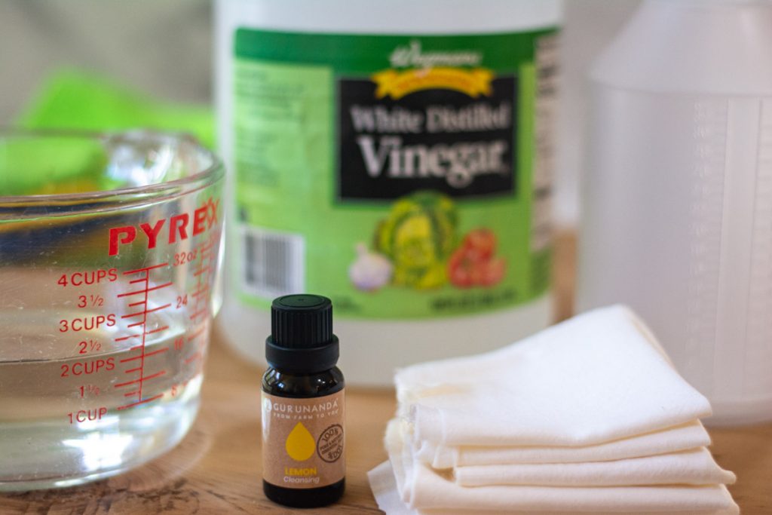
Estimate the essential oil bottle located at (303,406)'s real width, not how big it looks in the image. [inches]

1.1 inches

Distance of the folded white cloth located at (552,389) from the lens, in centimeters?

54.3 centimeters

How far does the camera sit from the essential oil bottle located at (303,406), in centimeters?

52.1 centimeters

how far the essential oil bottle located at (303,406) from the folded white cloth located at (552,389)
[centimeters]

8.8 centimeters

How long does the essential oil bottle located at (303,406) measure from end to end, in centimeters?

7.1 centimeters

